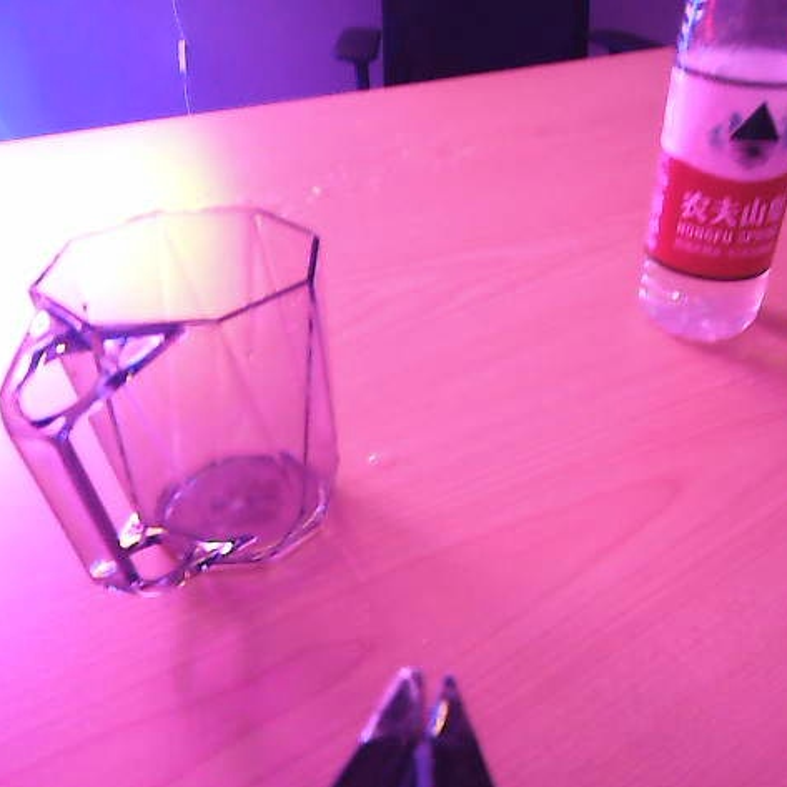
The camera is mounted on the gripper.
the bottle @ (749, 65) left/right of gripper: right
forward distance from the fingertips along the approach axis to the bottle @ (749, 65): 26.3 centimetres
